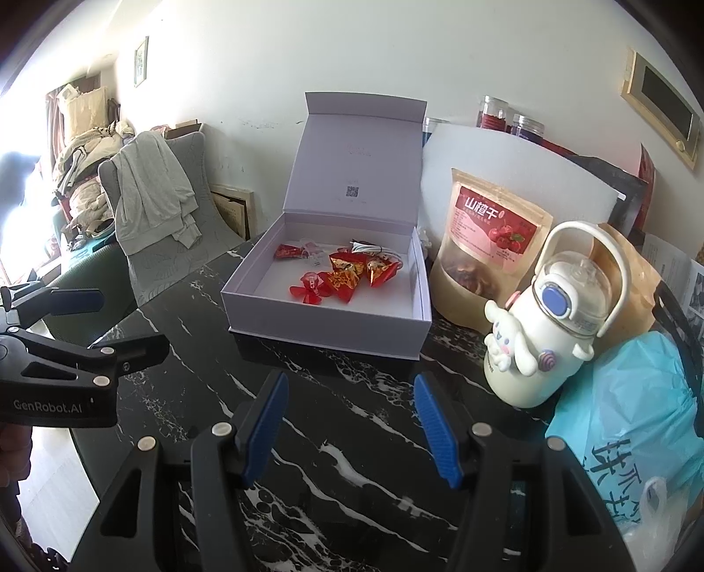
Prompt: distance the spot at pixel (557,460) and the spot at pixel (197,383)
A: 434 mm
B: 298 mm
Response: B

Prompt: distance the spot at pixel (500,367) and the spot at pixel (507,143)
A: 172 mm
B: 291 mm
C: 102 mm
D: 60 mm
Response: B

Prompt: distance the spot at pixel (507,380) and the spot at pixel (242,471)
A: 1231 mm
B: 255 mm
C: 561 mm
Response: B

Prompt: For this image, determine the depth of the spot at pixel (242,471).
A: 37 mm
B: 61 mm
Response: B

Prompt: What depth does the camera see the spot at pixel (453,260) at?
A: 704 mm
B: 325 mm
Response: B

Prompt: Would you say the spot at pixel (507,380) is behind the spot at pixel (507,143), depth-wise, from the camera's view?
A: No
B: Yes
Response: A

